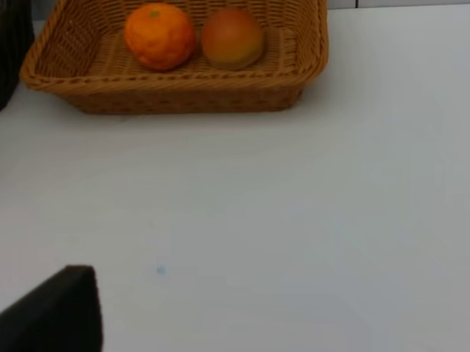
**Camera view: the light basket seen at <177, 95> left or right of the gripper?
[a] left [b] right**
a

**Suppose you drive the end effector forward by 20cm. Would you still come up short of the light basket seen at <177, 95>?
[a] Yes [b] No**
a

